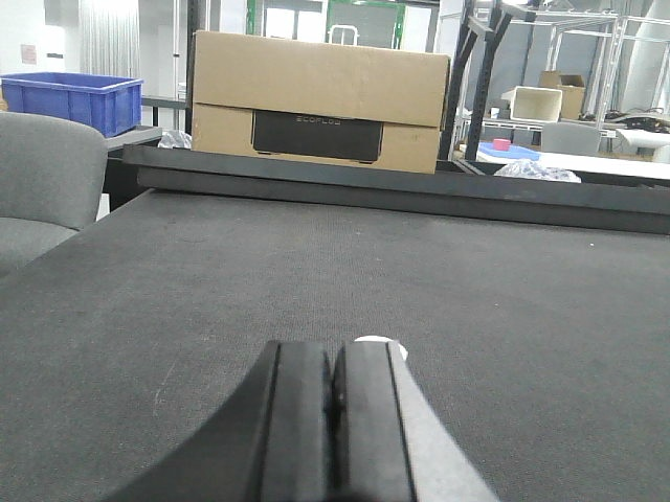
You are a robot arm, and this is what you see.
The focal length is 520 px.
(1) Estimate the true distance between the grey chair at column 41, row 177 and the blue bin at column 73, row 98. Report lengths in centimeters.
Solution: 39.5 cm
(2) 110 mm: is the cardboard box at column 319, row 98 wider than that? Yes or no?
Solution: yes
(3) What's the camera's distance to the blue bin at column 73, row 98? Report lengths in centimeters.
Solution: 146.6 cm
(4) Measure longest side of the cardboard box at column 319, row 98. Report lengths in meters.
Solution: 0.456 m
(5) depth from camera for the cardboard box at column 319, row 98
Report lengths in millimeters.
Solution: 935 mm
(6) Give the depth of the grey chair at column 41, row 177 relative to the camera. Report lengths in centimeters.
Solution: 116.8 cm
